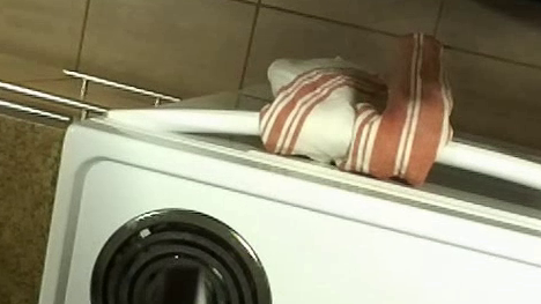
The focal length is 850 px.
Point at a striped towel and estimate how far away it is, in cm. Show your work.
Pixel: (354, 120)
Opposite edges: (263, 138), (452, 102)
Size in the image = sqrt((452 - 263)^2 + (138 - 102)^2) = 192 px
Real size: about 20.2 cm
Distance from the camera = focal length * real size / size in the image = 850 * 20.2 / 192 = 89.4 cm
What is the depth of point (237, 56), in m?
1.686
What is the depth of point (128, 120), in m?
0.871
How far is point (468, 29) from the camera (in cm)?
160.7
